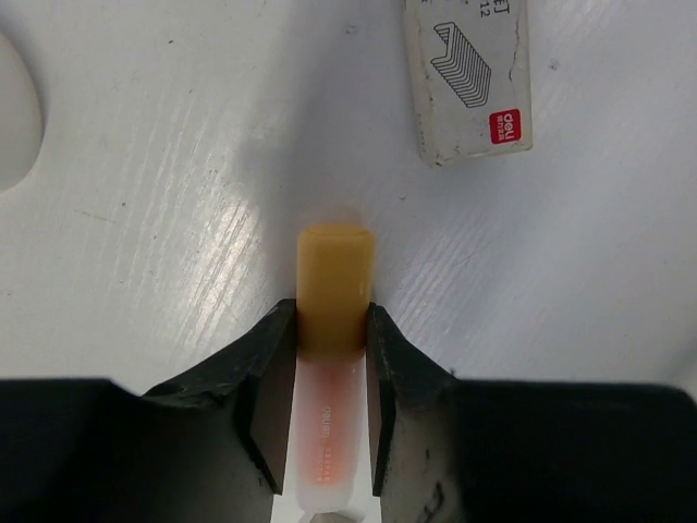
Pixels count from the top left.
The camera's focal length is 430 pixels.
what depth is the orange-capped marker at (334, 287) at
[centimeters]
13.1 cm
